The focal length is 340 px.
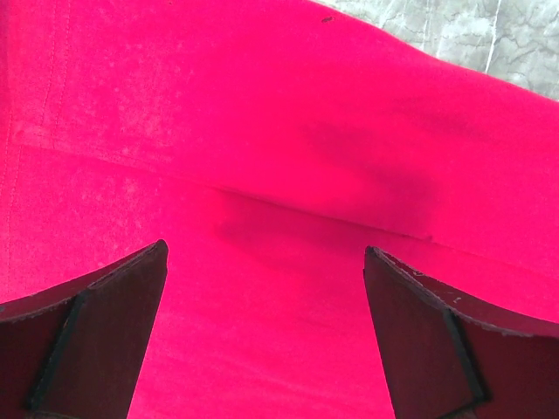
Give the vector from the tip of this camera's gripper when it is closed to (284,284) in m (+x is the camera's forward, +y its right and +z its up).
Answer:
(0.063, 0.010, -0.027)

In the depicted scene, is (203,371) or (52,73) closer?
(52,73)

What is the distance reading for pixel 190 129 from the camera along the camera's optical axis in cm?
18.5

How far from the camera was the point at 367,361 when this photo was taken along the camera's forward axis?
23.1cm

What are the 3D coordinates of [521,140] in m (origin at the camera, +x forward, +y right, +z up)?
(0.193, 0.138, 0.040)

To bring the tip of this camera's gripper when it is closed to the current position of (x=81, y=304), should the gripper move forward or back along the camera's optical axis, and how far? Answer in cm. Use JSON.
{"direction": "back", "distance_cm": 6.4}

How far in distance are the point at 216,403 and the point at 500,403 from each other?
215mm

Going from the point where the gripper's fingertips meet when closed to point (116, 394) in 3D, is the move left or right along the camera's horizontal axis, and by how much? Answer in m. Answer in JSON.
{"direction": "left", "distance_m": 0.044}

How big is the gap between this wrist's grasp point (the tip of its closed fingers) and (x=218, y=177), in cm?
6.3

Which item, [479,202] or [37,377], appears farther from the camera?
[479,202]

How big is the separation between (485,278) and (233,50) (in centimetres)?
20.4

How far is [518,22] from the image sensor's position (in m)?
0.18

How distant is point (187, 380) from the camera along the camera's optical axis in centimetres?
22.8

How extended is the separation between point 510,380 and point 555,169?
0.20 m

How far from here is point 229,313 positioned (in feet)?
0.71

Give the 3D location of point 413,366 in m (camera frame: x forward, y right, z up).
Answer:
(0.094, 0.038, -0.043)

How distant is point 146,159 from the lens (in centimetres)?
18.8

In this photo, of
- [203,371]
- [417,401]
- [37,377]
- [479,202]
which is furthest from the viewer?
[203,371]

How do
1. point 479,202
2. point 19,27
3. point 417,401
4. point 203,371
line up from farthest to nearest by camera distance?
point 203,371 → point 479,202 → point 19,27 → point 417,401

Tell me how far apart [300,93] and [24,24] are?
5.54 inches

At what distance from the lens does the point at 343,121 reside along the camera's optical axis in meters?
0.19

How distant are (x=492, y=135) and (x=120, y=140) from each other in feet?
0.68

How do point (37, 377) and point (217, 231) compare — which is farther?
point (217, 231)

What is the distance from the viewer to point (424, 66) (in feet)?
0.59

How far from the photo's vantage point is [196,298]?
21.3 centimetres

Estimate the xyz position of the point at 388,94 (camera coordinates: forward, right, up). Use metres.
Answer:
(0.184, 0.059, 0.063)

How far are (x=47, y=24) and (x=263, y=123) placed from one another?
0.381 ft
